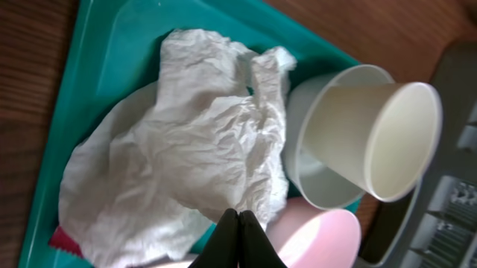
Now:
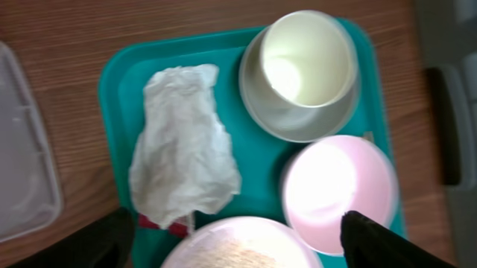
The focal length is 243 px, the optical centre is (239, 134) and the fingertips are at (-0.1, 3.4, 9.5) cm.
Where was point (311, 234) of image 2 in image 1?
out of view
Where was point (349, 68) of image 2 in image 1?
[418, 169]
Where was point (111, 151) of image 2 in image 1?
[61, 106]
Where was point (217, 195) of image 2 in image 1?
[192, 232]
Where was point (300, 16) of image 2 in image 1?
[427, 92]
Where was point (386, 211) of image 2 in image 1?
out of view
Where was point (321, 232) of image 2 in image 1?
out of view
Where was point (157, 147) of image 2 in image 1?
[146, 146]
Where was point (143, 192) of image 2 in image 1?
[92, 203]
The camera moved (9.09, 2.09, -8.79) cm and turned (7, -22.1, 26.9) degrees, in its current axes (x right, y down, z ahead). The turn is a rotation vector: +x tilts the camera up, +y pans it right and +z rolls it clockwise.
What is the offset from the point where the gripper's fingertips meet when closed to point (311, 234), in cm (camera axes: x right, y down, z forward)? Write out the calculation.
In image 1: out of view, so can't triangulate
Estimated depth: about 24.6 cm
Right of the camera = (x - centre x) * depth / focal length = (311 - 239) * 24.6 / 243 = 7.3 cm
Down from the camera = (y - centre y) * depth / focal length = (234 - 134) * 24.6 / 243 = 10.1 cm
Offset = (right, down, depth) - fingertips = (7.3, 10.1, 24.6) - (-0.1, 3.4, 9.5) = (7.4, 6.7, 15.1) cm
Between the fingers? no
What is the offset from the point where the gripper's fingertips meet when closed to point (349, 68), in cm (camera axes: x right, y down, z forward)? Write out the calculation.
In image 1: (418, 169)
Lens distortion: small
Without the rotation = (418, 169) rotated by (-7, 22.1, -26.9) degrees = (636, 64)
Disparity in x = 636 - 349 = 287 px
Pixels from centre = 636 - 239 = 397 px
Depth = (focal length * move right - pixels from centre * move ahead) / disparity = (243 * 9.09 - 397 * (-8.79)) / 287 = (2208.87 - (-3489.63)) / 287 = 5698.5 / 287 = 19.9 cm
Right of the camera = (x - centre x) * depth / focal length = (349 - 239) * 19.9 / 243 = 9.0 cm
Down from the camera = (y - centre y) * depth / focal length = (68 - 134) * 19.9 / 243 = -5.4 cm
Offset = (right, down, depth) - fingertips = (9.0, -5.4, 19.9) - (-0.1, 3.4, 9.5) = (9.1, -8.8, 10.4) cm
Between the fingers? no
